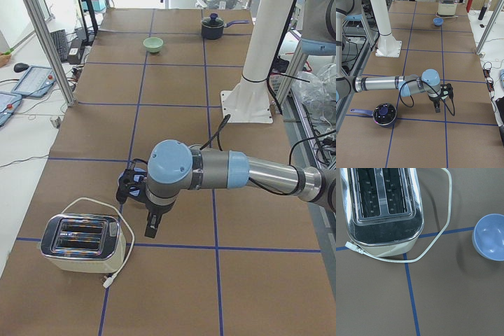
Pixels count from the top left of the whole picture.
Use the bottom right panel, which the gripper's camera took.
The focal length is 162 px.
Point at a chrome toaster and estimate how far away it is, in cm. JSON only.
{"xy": [382, 206], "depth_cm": 31.0}
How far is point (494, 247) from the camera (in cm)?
50.3
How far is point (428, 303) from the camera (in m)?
0.467
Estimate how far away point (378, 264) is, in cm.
47.6
